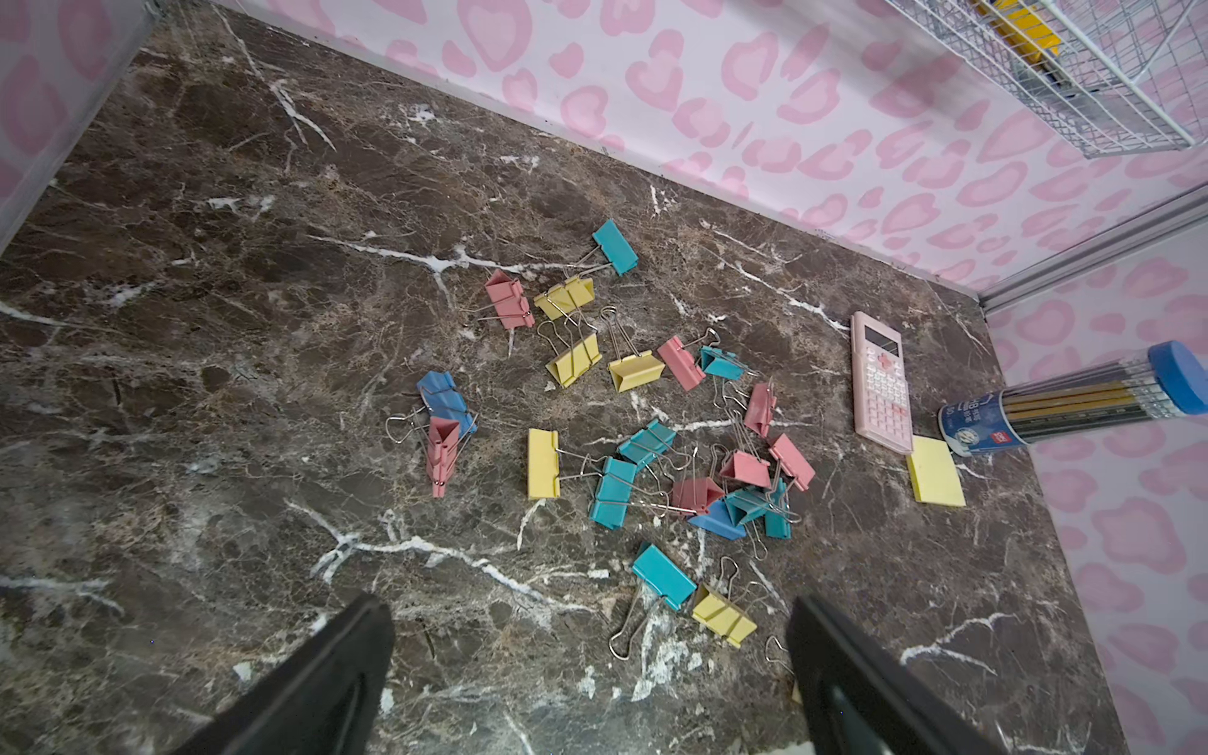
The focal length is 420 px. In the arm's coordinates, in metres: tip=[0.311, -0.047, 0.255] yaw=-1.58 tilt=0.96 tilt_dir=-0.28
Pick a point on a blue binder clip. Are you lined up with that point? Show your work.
Blue binder clip: pixel (652, 441)
Spot straight below the gripper: (465, 599)
Offset right in the picture ≈ 0.148 m
Offset up in the picture ≈ 0.120 m
Picture right, in the arm's axes = (cos(yaw), sin(yaw)) = (cos(-1.58), sin(-1.58)) = (-0.009, -1.000)
Picture up, in the arm's axes = (-sin(yaw), cos(yaw)) = (1.000, -0.009)
Move = offset right × picture right + offset up × picture up = 0.148 × (-0.009, -1.000) + 0.120 × (1.000, -0.009) = (0.119, -0.149) m
New position = tip + move = (0.311, -0.047) + (0.119, -0.149) = (0.430, -0.196) m
Distance to move = √(0.119² + (-0.149)²) = 0.191 m
Lined up (within 0.02 m)? 0.191 ≥ 0.02, so no
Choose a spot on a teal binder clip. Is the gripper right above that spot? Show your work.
Teal binder clip: pixel (656, 570)
Spot straight below the gripper: (465, 599)
Offset right in the picture ≈ 0.149 m
Offset up in the picture ≈ 0.020 m
Picture right, in the arm's axes = (cos(yaw), sin(yaw)) = (cos(-1.58), sin(-1.58)) = (-0.009, -1.000)
Picture up, in the arm's axes = (-sin(yaw), cos(yaw)) = (1.000, -0.009)
Move = offset right × picture right + offset up × picture up = 0.149 × (-0.009, -1.000) + 0.020 × (1.000, -0.009) = (0.019, -0.149) m
New position = tip + move = (0.311, -0.047) + (0.019, -0.149) = (0.330, -0.196) m
Distance to move = √(0.019² + (-0.149)²) = 0.150 m
Lined up (within 0.02 m)? 0.150 ≥ 0.02, so no
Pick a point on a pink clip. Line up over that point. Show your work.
Pink clip: pixel (786, 452)
Spot straight below the gripper: (465, 599)
Offset right in the picture ≈ 0.301 m
Offset up in the picture ≈ 0.126 m
Picture right, in the arm's axes = (cos(yaw), sin(yaw)) = (cos(-1.58), sin(-1.58)) = (-0.009, -1.000)
Picture up, in the arm's axes = (-sin(yaw), cos(yaw)) = (1.000, -0.009)
Move = offset right × picture right + offset up × picture up = 0.301 × (-0.009, -1.000) + 0.126 × (1.000, -0.009) = (0.123, -0.302) m
New position = tip + move = (0.311, -0.047) + (0.123, -0.302) = (0.434, -0.349) m
Distance to move = √(0.123² + (-0.302)²) = 0.326 m
Lined up to begin with (within 0.02 m)? 0.326 ≥ 0.02, so no
